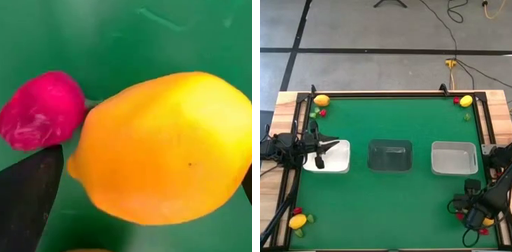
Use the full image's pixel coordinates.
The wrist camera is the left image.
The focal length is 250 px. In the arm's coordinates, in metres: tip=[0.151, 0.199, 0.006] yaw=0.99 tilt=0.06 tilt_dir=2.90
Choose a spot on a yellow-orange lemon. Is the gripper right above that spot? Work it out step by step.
Yellow-orange lemon: at (167, 147)
Where the gripper would land: (156, 158)
Gap right in the image ≈ 0.001 m
Gap up in the image ≈ 0.019 m
Image right, in the arm's axes = (cos(yaw), sin(yaw)) = (cos(0.99), sin(0.99)) = (0.549, 0.836)
Image up, in the arm's axes = (-sin(yaw), cos(yaw)) = (-0.836, 0.549)
Move = gap right · image right + gap up · image up = 0.001 · (0.549, 0.836) + 0.019 · (-0.836, 0.549) = (-0.015, 0.011) m
New position = tip + move = (0.151, 0.199) + (-0.015, 0.011) = (0.136, 0.210) m
Length of the move = √((-0.015)² + 0.011²) = 0.019 m
Lined up (within 0.02 m)? 0.019 < 0.02, so yes
